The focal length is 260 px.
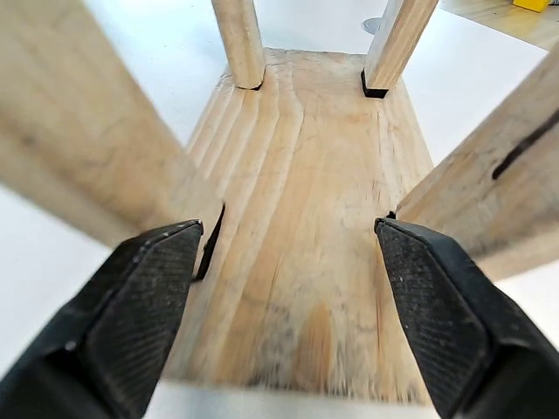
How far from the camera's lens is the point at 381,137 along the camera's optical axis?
177 mm

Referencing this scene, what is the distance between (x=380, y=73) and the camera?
19.2 centimetres

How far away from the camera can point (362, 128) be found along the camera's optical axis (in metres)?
0.181

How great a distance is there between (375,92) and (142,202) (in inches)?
7.38

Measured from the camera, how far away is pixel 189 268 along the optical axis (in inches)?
3.44

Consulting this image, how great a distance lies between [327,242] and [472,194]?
0.061m

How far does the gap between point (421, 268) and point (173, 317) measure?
0.231ft

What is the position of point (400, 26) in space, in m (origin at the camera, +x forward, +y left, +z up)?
(0.169, -0.075, 0.124)

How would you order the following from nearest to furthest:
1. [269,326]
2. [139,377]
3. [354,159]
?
[139,377]
[269,326]
[354,159]

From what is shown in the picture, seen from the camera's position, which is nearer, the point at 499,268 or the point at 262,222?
the point at 499,268

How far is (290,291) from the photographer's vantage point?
0.375 ft

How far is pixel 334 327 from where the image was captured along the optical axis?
106 millimetres

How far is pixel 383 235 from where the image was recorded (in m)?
0.095

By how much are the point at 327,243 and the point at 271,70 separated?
0.170m

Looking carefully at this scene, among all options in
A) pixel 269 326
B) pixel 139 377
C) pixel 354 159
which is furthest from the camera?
pixel 354 159

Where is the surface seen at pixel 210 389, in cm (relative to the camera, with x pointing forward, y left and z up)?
(9.4, 2.6, -6.0)

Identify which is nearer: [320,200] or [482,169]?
[482,169]

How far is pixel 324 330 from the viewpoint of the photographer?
0.105 m

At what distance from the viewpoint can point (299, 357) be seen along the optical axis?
10.0 cm

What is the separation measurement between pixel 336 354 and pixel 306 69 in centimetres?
21.9

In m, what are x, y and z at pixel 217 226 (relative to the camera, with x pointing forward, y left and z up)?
(0.132, 0.032, -0.003)

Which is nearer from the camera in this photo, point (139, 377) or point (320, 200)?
point (139, 377)

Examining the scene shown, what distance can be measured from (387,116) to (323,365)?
0.560 feet
